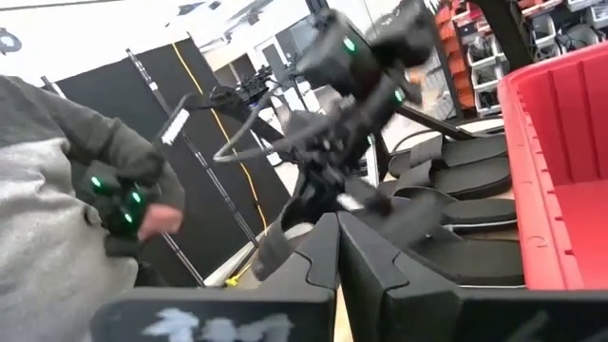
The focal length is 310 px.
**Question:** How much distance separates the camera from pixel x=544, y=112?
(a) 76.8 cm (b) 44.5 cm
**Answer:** (b)

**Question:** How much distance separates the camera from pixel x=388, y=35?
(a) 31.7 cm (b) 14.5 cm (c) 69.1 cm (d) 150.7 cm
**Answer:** (a)

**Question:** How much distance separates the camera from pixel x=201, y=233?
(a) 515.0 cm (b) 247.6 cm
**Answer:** (b)

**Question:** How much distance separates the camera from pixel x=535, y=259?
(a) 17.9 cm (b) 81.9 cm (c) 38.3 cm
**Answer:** (a)

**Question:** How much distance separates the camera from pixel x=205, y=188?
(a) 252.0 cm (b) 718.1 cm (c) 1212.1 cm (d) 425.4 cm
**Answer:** (a)

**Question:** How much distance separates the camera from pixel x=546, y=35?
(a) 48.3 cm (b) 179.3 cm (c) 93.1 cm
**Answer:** (b)

